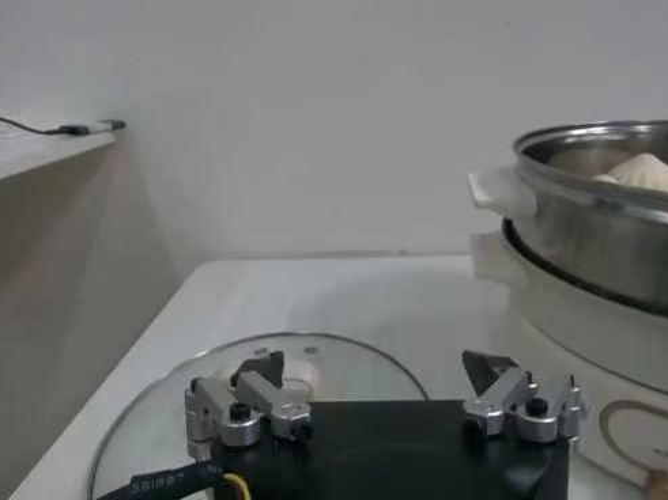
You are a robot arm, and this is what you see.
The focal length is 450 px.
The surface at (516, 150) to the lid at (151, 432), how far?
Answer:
Approx. 39.1 cm.
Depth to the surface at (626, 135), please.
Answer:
Approx. 42.8 cm.
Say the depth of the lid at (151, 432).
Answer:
Approx. 39.5 cm.
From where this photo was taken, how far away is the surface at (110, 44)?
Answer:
Approx. 62.2 cm.
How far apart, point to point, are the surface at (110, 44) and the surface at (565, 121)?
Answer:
Approx. 63.1 cm.
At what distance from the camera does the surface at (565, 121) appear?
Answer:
Approx. 59.7 cm.
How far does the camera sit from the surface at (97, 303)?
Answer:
Approx. 78.8 cm.
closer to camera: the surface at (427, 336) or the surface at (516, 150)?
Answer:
The surface at (516, 150).
